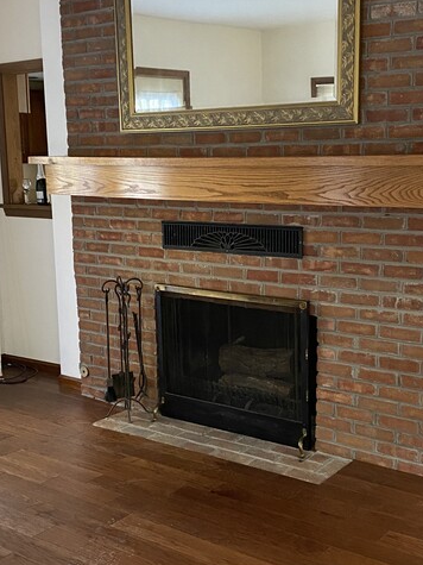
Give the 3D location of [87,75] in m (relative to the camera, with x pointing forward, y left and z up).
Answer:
(4.20, 0.66, 1.09)

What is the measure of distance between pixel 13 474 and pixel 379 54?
7.83 feet

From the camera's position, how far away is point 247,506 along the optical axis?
311cm

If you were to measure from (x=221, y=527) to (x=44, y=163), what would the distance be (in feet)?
7.56

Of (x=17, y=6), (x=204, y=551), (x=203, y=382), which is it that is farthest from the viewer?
(x=17, y=6)

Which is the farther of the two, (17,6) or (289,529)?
(17,6)

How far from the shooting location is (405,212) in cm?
321

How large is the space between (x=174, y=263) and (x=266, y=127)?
86 cm

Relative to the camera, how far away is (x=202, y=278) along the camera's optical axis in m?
3.90

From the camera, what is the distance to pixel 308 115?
11.2ft

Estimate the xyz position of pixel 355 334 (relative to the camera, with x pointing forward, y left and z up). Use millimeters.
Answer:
(3426, -631, -231)

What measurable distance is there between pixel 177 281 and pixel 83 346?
0.84 m

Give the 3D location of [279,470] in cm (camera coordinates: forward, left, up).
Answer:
(344, -30, -84)

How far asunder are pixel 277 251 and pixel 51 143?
1645mm

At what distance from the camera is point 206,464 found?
3.54 m

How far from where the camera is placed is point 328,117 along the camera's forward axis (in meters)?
3.35

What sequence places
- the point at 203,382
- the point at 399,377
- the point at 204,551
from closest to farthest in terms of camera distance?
the point at 204,551 < the point at 399,377 < the point at 203,382

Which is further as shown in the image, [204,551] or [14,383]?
[14,383]

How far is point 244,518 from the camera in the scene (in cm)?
301

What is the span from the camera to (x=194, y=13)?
3.70 metres

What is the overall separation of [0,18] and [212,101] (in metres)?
1.90

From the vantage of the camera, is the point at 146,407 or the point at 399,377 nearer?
the point at 399,377

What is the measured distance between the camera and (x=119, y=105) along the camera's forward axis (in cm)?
407
